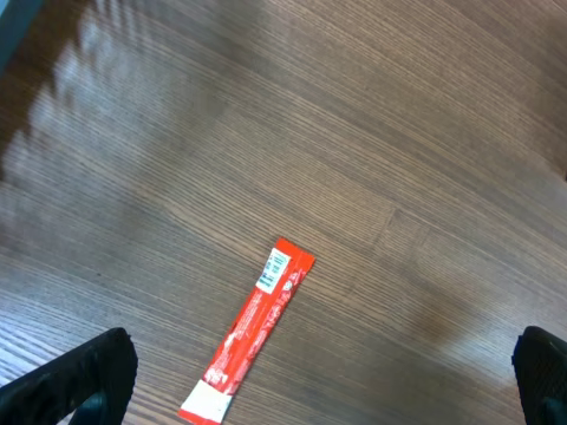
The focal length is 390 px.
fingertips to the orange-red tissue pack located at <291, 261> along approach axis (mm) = 194
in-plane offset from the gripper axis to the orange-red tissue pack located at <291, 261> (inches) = left 1.1; down 4.0
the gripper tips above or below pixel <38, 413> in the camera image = above
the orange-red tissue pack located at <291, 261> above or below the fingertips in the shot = above
